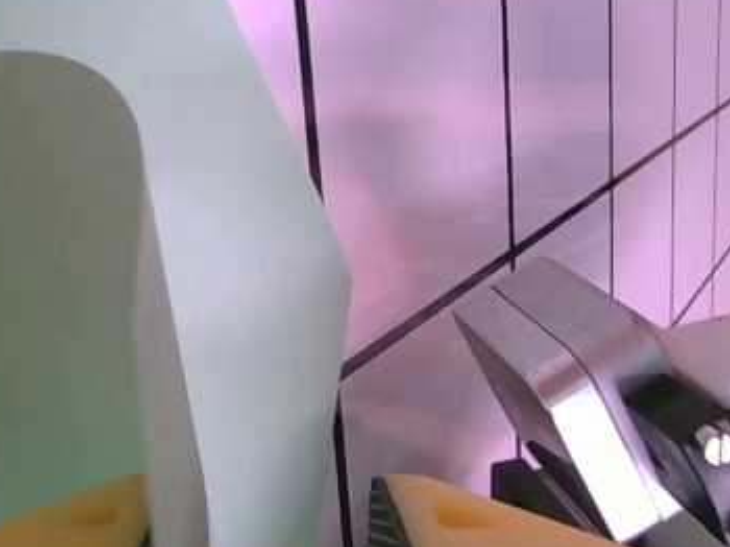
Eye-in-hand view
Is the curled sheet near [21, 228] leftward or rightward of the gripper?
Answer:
I'm going with left.
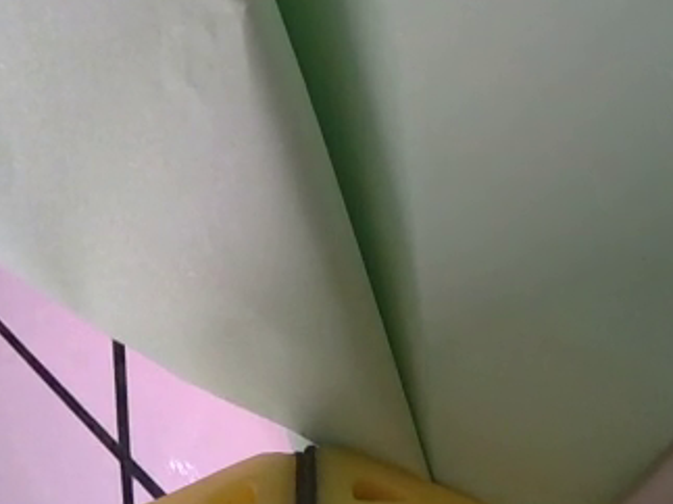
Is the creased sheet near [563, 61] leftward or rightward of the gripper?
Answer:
I'm going with right.
